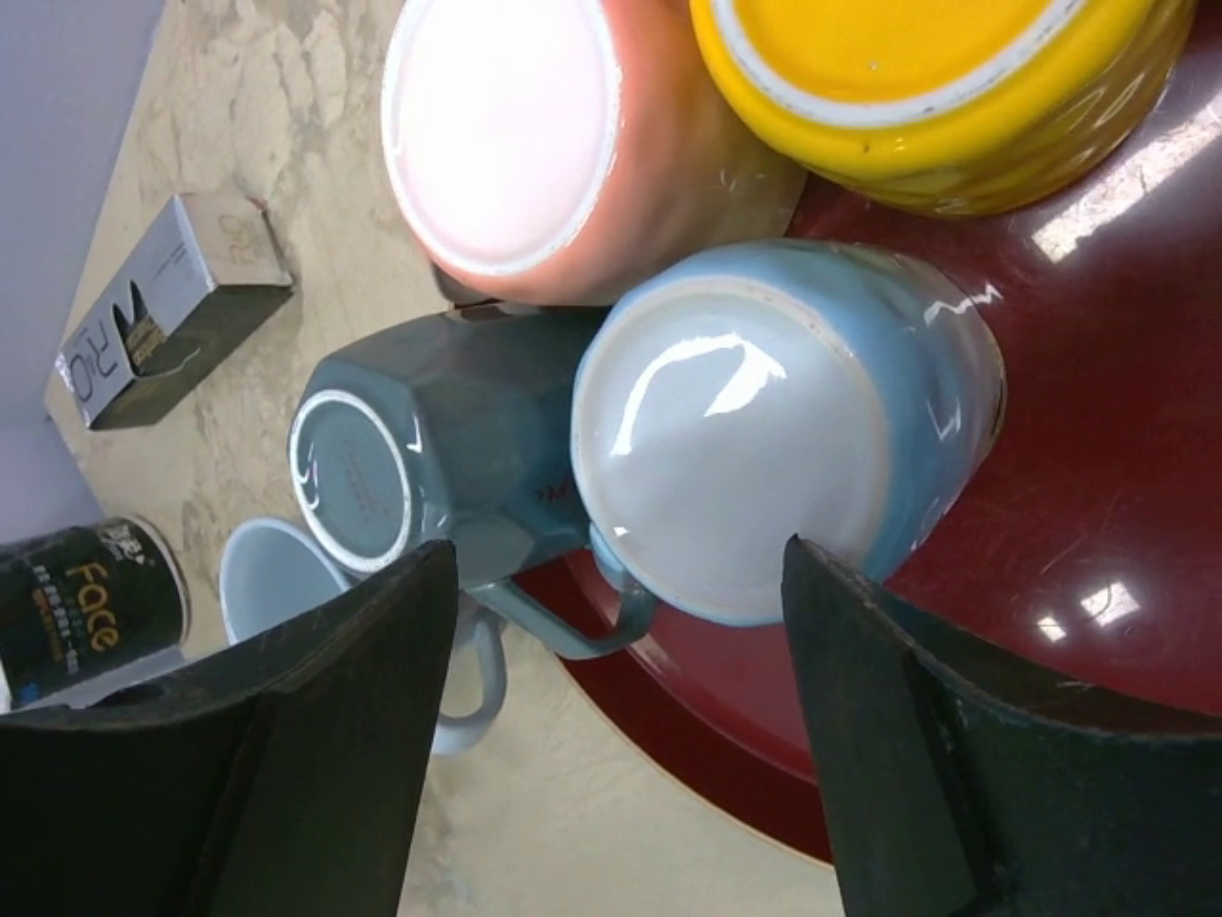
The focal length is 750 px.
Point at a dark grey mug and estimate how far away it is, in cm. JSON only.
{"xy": [430, 428], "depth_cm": 17.3}
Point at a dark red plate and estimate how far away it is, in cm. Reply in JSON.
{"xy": [1075, 554], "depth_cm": 20.3}
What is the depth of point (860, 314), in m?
0.137
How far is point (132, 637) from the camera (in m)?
0.472
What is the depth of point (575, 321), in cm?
22.1
